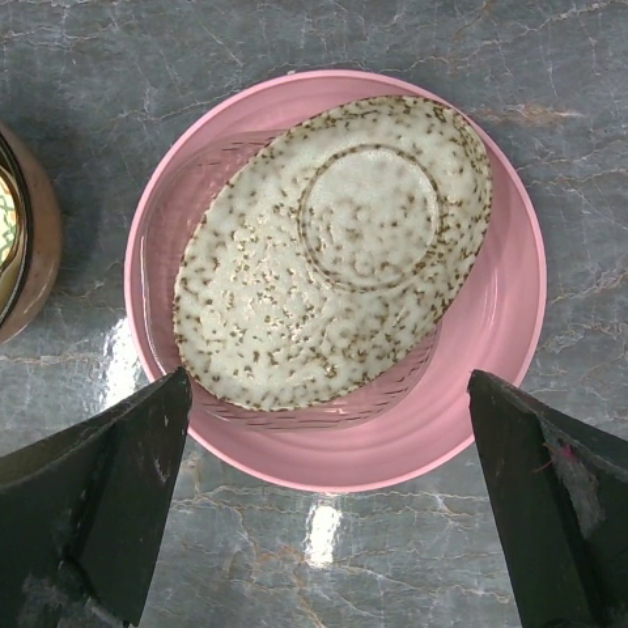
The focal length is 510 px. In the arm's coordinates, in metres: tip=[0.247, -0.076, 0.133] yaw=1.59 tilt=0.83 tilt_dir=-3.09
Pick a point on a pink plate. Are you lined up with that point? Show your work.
Pink plate: at (489, 330)
Going straight down, the gripper lands at: (337, 352)
Offset right in the image ≈ 0.077 m
Offset up in the image ≈ 0.010 m
Image right, in the arm's axes = (cos(yaw), sin(yaw)) = (cos(1.59), sin(1.59)) = (-0.019, 1.000)
Image up, in the arm's axes = (-sin(yaw), cos(yaw)) = (-1.000, -0.019)
Move = offset right × image right + offset up × image up = 0.077 × (-0.019, 1.000) + 0.010 × (-1.000, -0.019) = (-0.011, 0.077) m
Target = tip + move = (0.247, -0.076) + (-0.011, 0.077) = (0.236, 0.001) m
Length of the move = √((-0.011)² + 0.077²) = 0.078 m
Lined up (within 0.02 m)? 0.078 ≥ 0.02, so no
